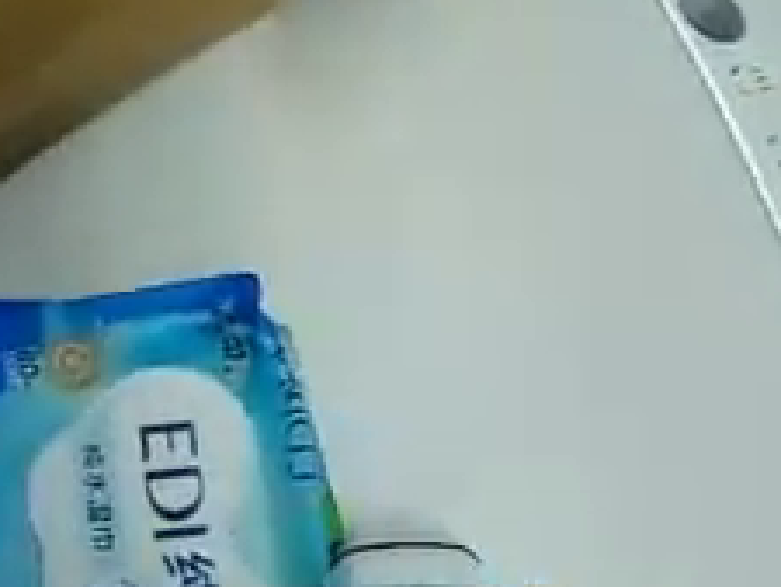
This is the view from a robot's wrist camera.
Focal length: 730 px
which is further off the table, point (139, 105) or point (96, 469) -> Point (96, 469)
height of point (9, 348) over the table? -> 4.9 cm
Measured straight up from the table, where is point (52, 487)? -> 4.5 cm
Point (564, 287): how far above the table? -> 0.0 cm
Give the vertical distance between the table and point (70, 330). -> 4.7 cm
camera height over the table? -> 26.5 cm
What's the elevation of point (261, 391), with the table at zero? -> 3.9 cm
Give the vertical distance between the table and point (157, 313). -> 4.3 cm
